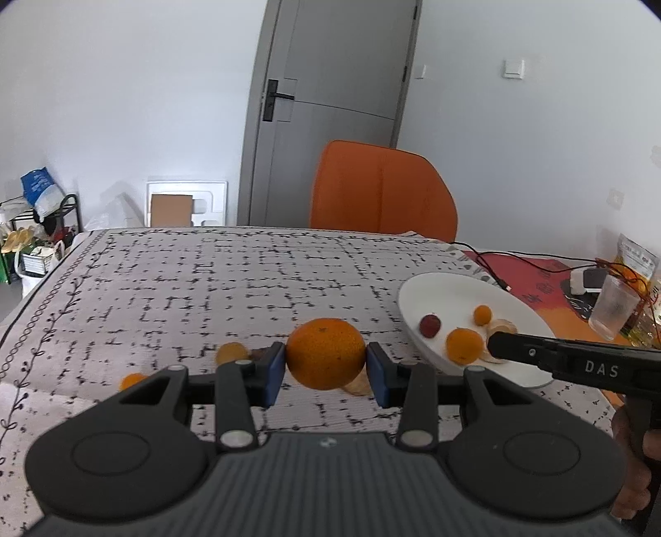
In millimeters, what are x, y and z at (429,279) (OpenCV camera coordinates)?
(124, 4, 364)

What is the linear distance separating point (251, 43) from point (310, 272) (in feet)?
4.906

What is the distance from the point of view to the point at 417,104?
1.467m

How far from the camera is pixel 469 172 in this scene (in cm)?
115.8

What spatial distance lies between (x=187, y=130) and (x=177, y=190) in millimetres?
330

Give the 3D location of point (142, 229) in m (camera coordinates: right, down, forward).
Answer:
(-0.310, -0.079, 0.443)

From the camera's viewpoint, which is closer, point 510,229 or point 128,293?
point 128,293

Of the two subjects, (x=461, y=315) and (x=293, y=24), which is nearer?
(x=461, y=315)

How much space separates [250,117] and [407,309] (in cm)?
148.7

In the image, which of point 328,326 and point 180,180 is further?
point 180,180

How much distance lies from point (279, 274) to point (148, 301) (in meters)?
0.163

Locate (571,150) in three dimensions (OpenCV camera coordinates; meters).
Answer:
(0.759, -0.393, 0.674)

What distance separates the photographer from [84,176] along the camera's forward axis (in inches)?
49.95

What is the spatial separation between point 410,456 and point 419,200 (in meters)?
0.890

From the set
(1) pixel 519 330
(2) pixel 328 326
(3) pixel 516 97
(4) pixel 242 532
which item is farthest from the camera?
(3) pixel 516 97

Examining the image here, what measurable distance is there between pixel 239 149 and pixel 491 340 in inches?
63.32

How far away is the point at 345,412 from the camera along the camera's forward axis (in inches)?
8.65

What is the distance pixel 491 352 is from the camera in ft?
0.597

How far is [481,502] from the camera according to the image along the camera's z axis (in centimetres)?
3.8

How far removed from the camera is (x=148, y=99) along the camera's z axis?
47.51 inches

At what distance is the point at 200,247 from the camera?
0.416 meters

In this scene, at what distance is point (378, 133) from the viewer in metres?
1.656

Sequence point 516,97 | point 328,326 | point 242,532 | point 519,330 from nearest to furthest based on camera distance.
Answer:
1. point 242,532
2. point 328,326
3. point 519,330
4. point 516,97
